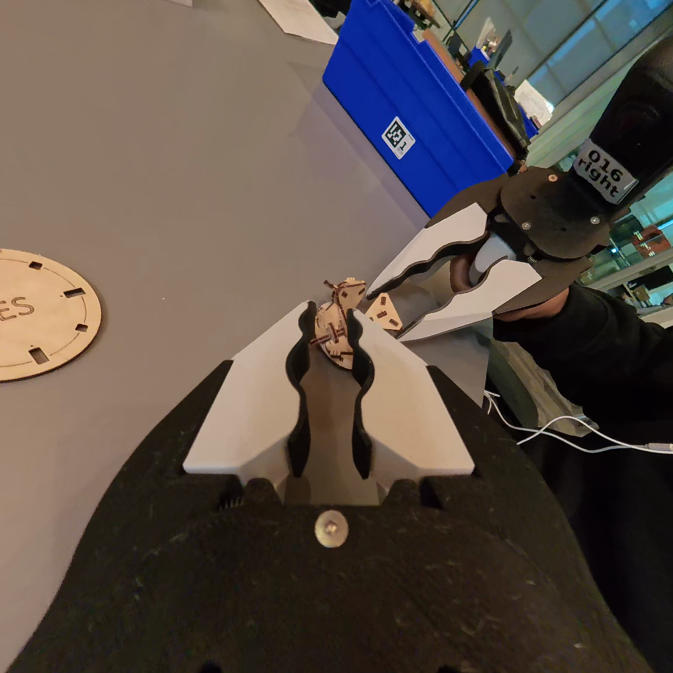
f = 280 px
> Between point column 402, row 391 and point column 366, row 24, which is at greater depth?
point column 366, row 24
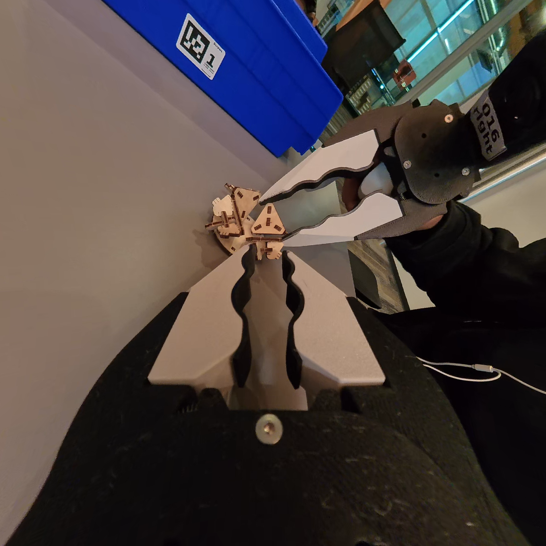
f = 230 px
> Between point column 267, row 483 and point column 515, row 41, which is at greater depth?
point column 515, row 41
